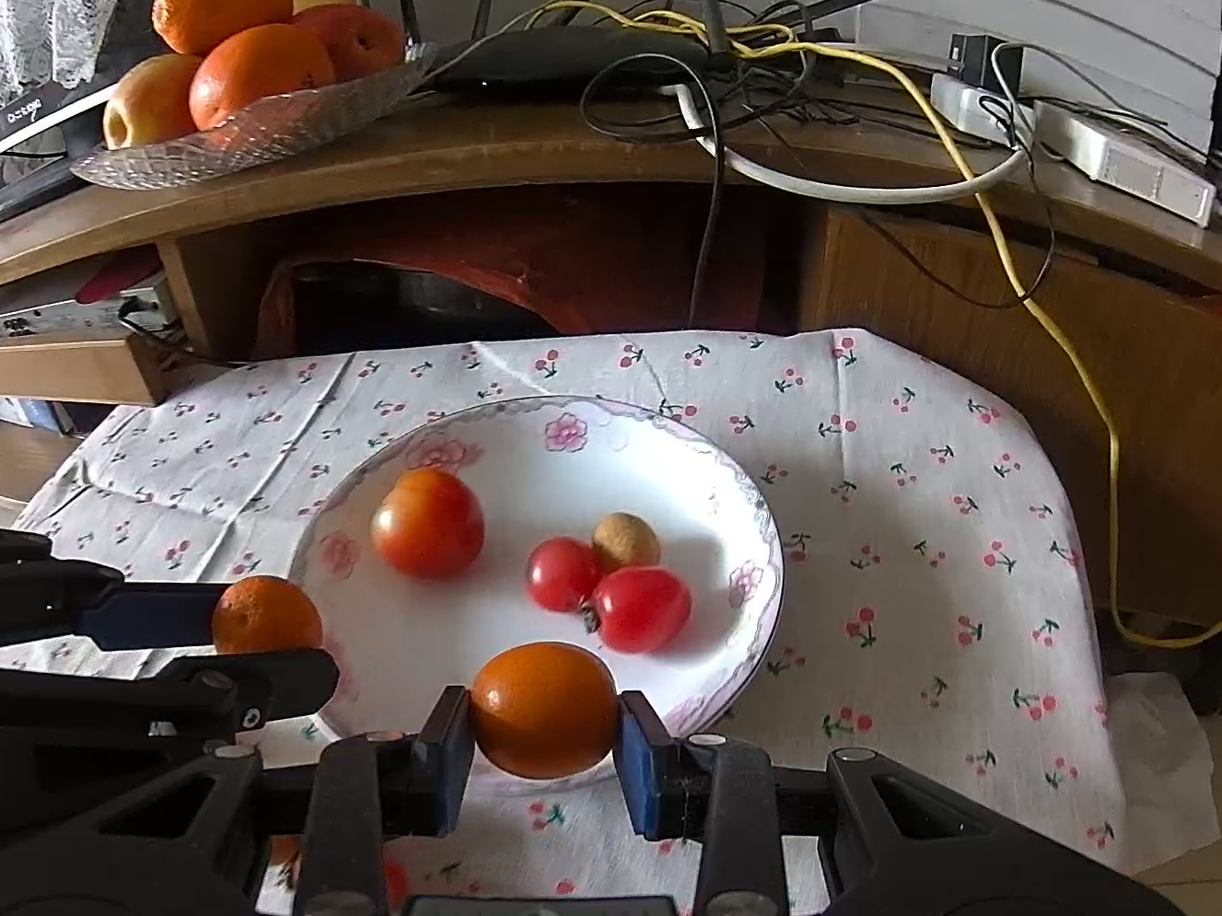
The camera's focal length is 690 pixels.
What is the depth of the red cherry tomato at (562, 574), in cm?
25.2
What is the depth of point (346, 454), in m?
0.353
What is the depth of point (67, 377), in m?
0.429
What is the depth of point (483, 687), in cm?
13.9
